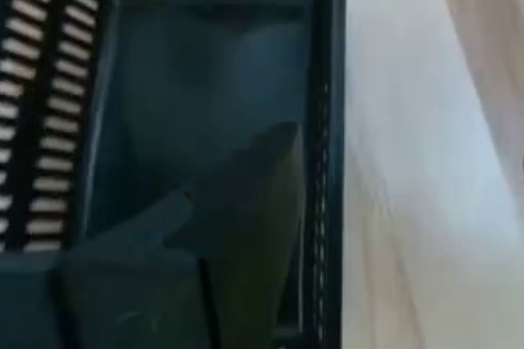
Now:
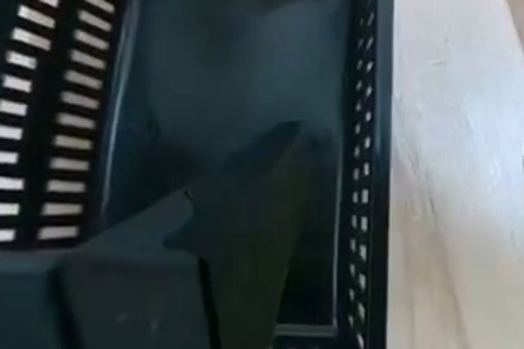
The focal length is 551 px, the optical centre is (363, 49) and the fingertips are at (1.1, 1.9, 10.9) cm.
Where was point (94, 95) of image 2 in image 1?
[74, 120]
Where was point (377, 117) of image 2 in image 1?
[331, 133]
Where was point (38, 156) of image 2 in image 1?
[23, 177]
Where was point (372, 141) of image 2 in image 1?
[328, 155]
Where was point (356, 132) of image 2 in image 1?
[317, 147]
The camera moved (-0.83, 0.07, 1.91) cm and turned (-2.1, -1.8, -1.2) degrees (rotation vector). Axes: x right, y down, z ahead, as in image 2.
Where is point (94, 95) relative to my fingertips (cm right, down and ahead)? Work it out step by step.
Same point in image 1: (74, 120)
Lens distortion: small
Corrected for the turn = (74, 120) rotated by (2.1, 1.8, 1.2) degrees = (96, 93)
Shift in x = 96 - 94 = 2 px, too small to triangulate
Estimated depth: about 18.6 cm
Right of the camera = (x - centre x) * depth / focal length = (94 - 363) * 18.6 / 551 = -9.1 cm
Down from the camera = (y - centre y) * depth / focal length = (95 - 49) * 18.6 / 551 = 1.6 cm
From the fingertips = (right, down, depth) - fingertips = (-9.1, 1.6, 18.6) - (1.1, 1.9, 10.9) = (-10.2, -0.3, 7.7) cm
Between the fingers? no
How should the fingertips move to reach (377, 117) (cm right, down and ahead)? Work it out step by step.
Same point in image 1: (331, 133)
Lens distortion: small
Corrected for the turn = (331, 133) rotated by (2.1, 1.8, 1.2) degrees = (347, 112)
Shift in x = 347 - 377 = -30 px
Pixels from centre = 347 - 363 = -16 px
Depth = (focal length * move right - pixels from centre * move ahead) / shift = (551 * (-0.83) - (-16) * 1.91) / (-30) = (-457.33 - (-30.56)) / (-30) = -426.77 / (-30) = 14.2 cm
Right of the camera = (x - centre x) * depth / focal length = (377 - 363) * 14.2 / 551 = 0.4 cm
Down from the camera = (y - centre y) * depth / focal length = (117 - 49) * 14.2 / 551 = 1.8 cm
From the fingertips = (right, down, depth) - fingertips = (0.4, 1.8, 14.2) - (1.1, 1.9, 10.9) = (-0.7, -0.1, 3.3) cm
Between the fingers? no
